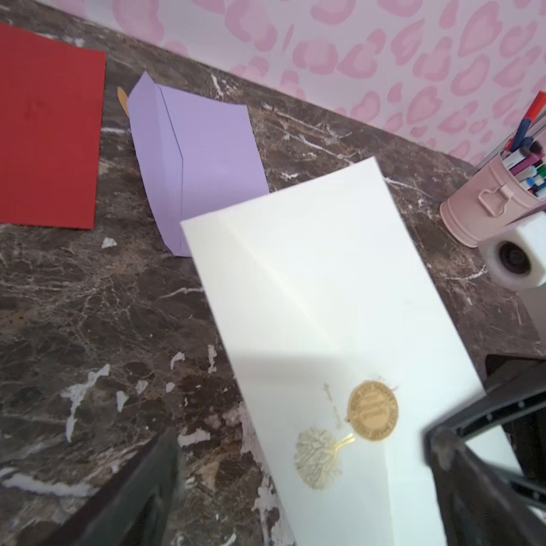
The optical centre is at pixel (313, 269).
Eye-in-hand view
[request] Express the gold seal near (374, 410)'s location in a fingertip-centered frame whose axes match the camera (x forward, y left, z up). Units: mm.
[reply] 44, -31, -9
